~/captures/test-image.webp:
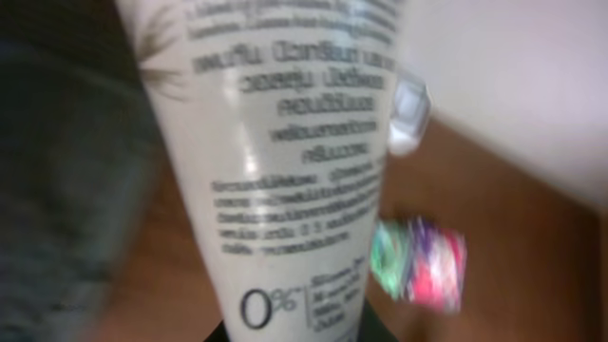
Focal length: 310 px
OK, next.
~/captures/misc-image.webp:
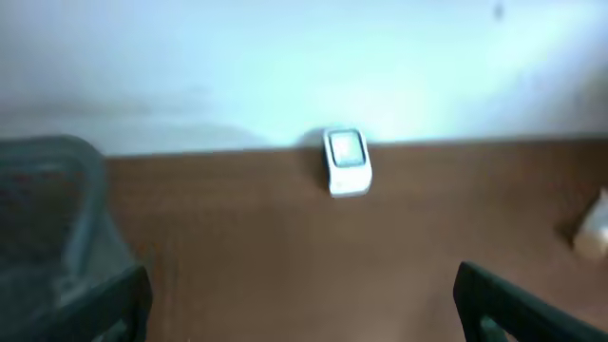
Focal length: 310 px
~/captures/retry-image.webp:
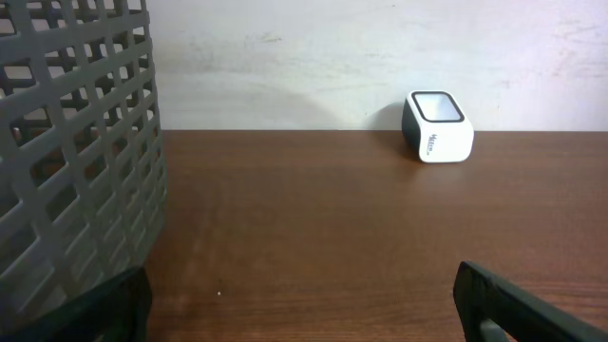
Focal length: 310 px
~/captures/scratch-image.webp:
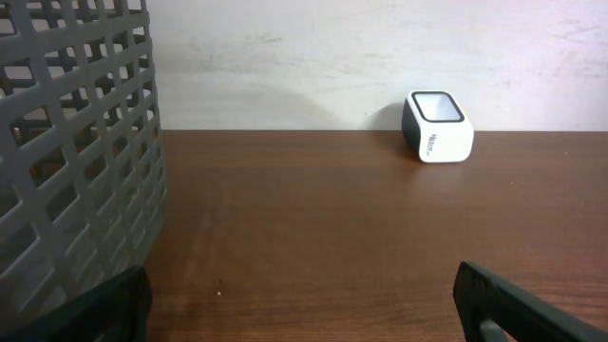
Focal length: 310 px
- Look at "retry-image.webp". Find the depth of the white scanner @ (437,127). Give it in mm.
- Looks like 492 mm.
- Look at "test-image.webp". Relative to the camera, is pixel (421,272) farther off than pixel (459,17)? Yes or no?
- Yes.
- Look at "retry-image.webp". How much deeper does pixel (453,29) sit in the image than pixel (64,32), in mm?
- My estimate is 381 mm.
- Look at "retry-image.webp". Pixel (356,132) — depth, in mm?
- 622 mm or so.
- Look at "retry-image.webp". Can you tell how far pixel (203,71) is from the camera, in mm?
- That's 571 mm.
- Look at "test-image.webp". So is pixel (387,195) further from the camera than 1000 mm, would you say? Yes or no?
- No.
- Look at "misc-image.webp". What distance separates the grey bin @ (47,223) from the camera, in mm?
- The depth is 480 mm.
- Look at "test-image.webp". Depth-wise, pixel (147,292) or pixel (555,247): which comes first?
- The closer one is pixel (147,292).
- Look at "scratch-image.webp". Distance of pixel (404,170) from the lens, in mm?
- Roughly 498 mm.
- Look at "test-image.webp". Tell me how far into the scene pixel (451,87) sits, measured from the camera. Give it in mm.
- It's 636 mm away.
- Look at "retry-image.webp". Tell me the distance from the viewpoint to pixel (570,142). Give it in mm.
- Somewhere near 602 mm.
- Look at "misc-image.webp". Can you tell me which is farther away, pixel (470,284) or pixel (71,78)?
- Probably pixel (71,78).
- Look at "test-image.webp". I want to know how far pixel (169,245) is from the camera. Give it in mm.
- It's roughly 460 mm from the lens.
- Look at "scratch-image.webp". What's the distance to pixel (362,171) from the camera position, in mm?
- The depth is 493 mm.
